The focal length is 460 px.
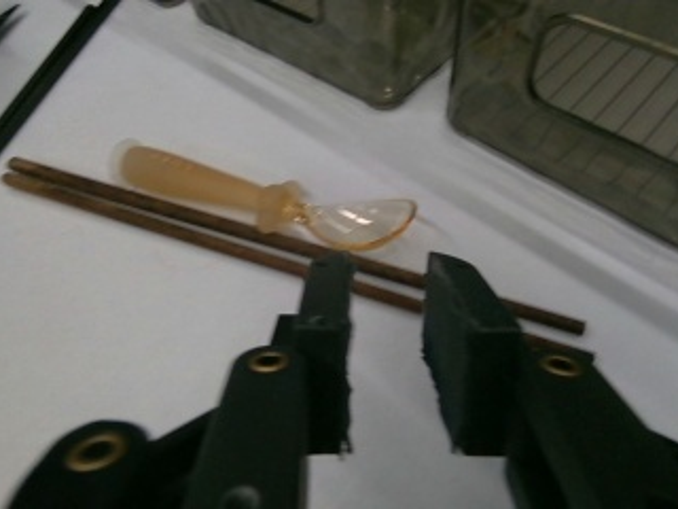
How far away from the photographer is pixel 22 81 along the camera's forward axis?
0.851 ft

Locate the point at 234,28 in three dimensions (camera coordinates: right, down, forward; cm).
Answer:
(-5.6, -12.2, 24.7)

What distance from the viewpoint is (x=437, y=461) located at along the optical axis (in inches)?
5.12

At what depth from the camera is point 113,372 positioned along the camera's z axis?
15.7 cm

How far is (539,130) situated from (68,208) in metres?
0.194

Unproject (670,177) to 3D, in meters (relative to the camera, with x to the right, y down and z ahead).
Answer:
(0.101, -0.024, 0.139)

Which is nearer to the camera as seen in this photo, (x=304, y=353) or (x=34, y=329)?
(x=304, y=353)

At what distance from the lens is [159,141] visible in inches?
8.55

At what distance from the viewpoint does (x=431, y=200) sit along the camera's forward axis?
0.586 ft

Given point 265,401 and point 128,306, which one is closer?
point 265,401

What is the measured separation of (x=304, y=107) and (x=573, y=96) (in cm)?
11.6

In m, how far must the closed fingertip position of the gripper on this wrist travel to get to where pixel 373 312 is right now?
0.046

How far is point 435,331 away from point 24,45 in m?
0.316

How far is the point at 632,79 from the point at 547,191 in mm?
52

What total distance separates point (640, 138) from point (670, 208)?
0.084 ft

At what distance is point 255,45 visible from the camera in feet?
0.799

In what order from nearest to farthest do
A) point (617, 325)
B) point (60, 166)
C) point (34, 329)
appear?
point (617, 325)
point (34, 329)
point (60, 166)

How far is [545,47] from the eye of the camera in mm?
140

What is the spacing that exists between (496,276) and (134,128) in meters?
0.181

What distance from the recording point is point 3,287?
0.183m

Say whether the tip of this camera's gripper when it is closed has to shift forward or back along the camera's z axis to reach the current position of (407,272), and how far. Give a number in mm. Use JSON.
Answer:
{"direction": "forward", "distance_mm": 47}

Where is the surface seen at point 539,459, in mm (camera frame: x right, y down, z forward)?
(27, 28, 62)

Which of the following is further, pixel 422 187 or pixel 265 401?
pixel 422 187

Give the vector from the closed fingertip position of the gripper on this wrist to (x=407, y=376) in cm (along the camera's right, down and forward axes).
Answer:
(1.2, 3.2, 3.2)

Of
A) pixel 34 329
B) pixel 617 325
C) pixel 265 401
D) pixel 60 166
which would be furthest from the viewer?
pixel 60 166

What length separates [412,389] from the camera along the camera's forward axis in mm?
142

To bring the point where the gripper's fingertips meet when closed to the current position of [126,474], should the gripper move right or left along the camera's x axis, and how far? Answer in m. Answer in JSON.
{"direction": "left", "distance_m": 0.035}
